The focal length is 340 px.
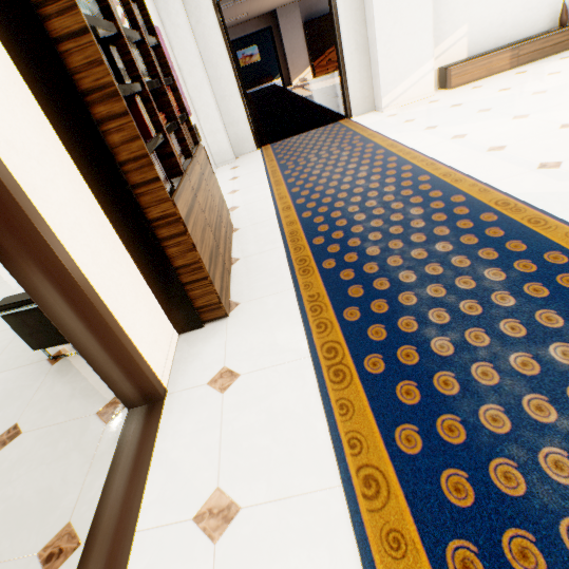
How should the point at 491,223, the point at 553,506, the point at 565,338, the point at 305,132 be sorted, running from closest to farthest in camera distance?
the point at 553,506, the point at 565,338, the point at 491,223, the point at 305,132

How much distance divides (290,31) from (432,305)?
703 inches

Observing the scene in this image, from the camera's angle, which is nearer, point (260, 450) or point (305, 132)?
point (260, 450)

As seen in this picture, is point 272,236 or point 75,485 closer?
point 75,485

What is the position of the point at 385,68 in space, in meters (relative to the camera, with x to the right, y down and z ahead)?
(1.81, -3.90, 6.33)

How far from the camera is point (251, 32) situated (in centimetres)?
1610

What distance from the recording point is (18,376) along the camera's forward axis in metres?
2.64

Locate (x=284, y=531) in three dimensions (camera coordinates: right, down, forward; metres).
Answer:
(0.00, 0.96, 1.28)

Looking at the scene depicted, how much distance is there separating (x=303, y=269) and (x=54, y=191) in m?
1.77

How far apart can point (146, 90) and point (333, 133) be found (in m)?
4.82

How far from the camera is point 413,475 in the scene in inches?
52.4

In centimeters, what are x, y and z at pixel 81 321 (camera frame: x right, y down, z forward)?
(-102, 19, 164)

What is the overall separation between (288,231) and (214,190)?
87 cm

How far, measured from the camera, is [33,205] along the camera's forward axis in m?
1.39

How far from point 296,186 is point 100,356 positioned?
3.45 meters

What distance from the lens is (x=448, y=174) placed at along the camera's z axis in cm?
354

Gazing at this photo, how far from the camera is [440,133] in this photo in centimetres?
470

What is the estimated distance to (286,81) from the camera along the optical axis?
1731cm

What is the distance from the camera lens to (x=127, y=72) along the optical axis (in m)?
2.14

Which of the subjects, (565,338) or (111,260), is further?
(111,260)

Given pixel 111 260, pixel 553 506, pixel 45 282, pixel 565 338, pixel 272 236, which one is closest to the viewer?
pixel 553 506

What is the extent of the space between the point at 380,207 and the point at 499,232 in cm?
111

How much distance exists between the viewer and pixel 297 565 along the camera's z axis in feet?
3.89
